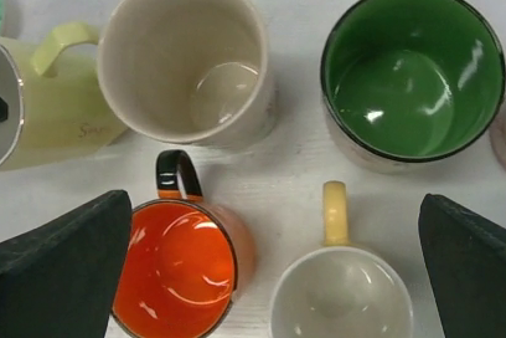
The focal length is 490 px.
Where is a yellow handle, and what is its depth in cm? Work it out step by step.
Location: (76, 32)
Opposite edges: (33, 66), (90, 25)
Size in the image = √((90 - 33)² + (66 - 25)²) = 70 px
True size ≈ 4.2 cm
Distance from the camera = focal length · true size / size in the image = 490 · 4.2 / 70 = 29.4 cm
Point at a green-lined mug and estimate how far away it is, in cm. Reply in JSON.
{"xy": [412, 70], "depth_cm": 36.7}
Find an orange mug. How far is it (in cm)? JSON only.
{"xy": [191, 255], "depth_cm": 37.3}
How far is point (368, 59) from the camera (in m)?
0.37
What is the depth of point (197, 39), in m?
0.33
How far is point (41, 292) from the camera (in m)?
0.09
